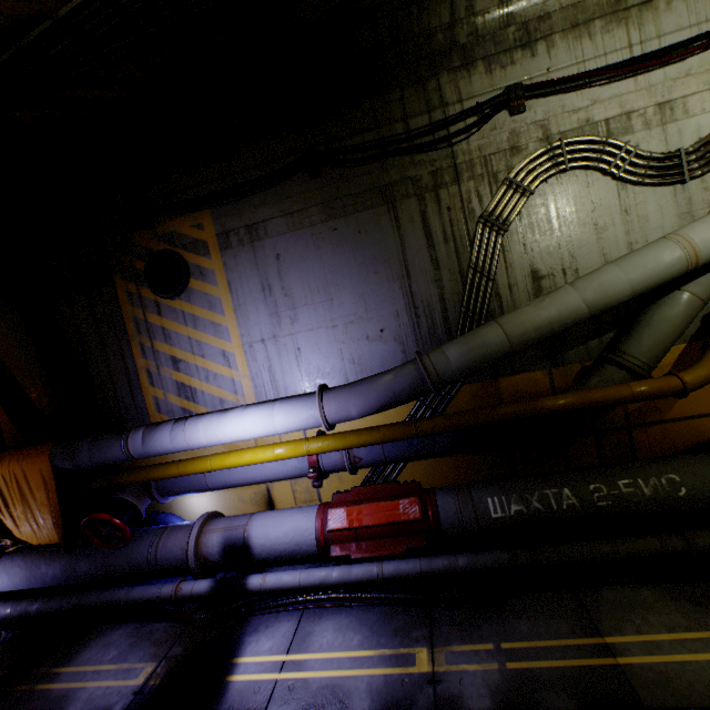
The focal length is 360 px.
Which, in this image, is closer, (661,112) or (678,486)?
(678,486)

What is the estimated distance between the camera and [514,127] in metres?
5.02

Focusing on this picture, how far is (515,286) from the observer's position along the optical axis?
521cm

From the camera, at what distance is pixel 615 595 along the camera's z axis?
3512mm

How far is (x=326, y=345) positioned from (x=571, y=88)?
4947 mm

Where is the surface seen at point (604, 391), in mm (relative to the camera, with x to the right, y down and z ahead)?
(2935, 425, 4184)

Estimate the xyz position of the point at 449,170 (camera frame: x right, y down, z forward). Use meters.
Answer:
(1.39, -2.71, 5.21)

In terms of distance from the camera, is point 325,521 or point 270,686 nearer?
point 270,686

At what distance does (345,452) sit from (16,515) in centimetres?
536

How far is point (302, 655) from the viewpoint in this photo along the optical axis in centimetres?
362

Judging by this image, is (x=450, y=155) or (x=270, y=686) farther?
(x=450, y=155)

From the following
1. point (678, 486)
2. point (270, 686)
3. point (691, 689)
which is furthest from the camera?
point (678, 486)

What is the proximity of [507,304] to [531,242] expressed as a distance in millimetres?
934

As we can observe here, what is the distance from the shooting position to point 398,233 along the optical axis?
213 inches

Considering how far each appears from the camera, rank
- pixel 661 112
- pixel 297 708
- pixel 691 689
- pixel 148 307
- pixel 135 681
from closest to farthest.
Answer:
pixel 691 689, pixel 297 708, pixel 135 681, pixel 661 112, pixel 148 307

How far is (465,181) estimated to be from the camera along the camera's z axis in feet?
17.0

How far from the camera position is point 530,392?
17.4 feet

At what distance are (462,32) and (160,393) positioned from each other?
733 centimetres

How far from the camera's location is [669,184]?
474 cm

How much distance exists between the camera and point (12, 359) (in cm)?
680

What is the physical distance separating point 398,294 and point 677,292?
344 cm

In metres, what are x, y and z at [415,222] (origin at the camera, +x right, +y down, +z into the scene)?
(0.91, -2.00, 5.36)

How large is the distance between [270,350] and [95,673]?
4396 mm
